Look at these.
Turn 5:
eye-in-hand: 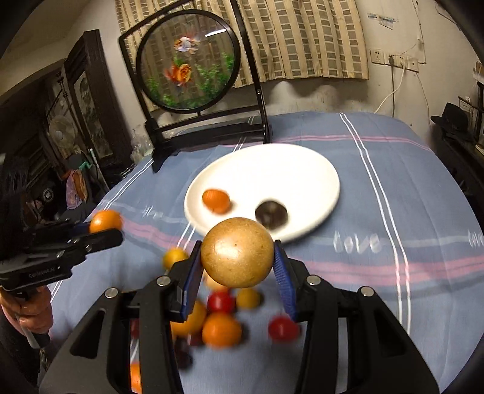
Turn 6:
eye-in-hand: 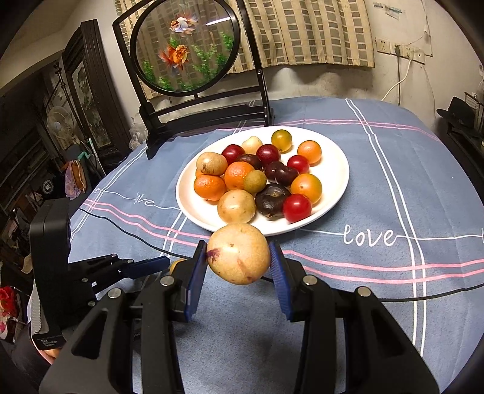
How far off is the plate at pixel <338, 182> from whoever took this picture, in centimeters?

21.0 cm

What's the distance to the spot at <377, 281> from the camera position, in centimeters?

12.8 cm

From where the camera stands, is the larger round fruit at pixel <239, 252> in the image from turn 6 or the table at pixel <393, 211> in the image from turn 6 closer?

The larger round fruit

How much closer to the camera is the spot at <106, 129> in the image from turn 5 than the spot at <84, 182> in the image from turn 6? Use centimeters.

20.1 cm

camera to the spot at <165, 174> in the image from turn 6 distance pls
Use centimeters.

36.3 cm

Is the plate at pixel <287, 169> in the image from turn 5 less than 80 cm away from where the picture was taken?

Yep

